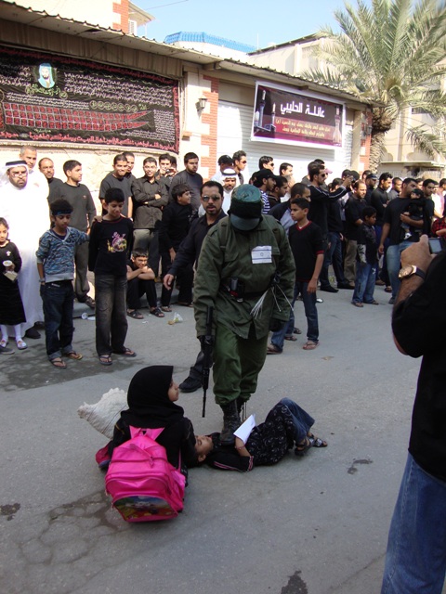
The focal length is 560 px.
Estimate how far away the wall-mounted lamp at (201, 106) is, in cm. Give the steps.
Edges: (206, 97), (197, 113)
Actual size ≈ 36.4 cm
Size in the image = √((206 − 197)² + (113 − 97)²) = 18 px
Depth = focal length × actual size / size in the image = 560 × 36.4 / 18 = 1132.4 cm
